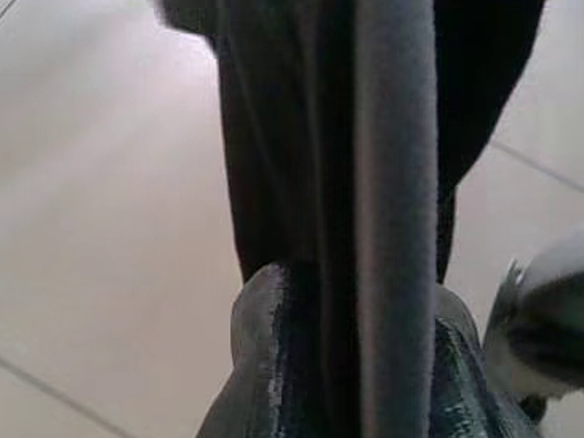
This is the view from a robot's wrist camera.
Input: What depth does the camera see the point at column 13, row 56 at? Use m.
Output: 0.86
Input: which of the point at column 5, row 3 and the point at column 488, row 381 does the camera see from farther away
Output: point at column 5, row 3
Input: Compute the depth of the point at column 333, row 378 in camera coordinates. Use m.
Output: 0.06
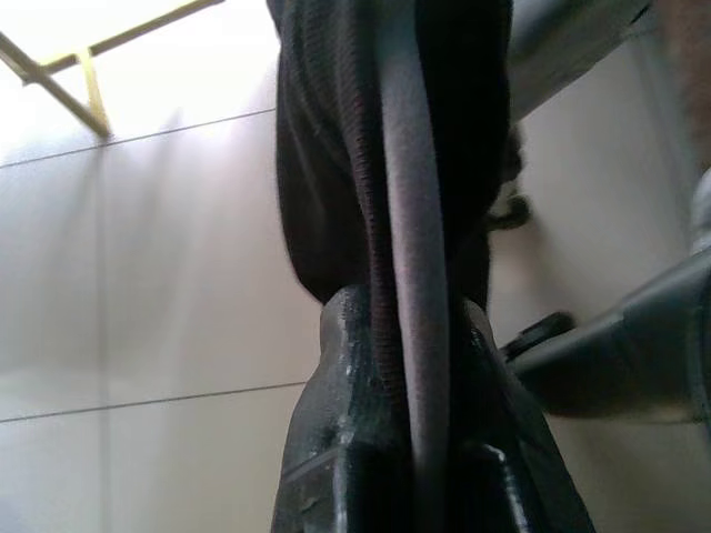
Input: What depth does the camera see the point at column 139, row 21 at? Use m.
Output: 1.03
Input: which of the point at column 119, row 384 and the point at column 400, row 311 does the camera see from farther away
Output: point at column 119, row 384
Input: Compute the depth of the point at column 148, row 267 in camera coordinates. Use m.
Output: 0.90
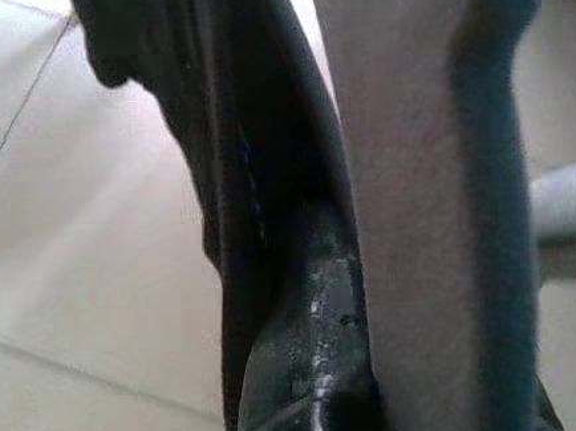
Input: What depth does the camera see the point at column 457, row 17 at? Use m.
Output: 0.06
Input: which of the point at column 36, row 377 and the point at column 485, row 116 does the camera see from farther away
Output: point at column 36, row 377
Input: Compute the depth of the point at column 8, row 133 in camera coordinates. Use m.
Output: 0.90
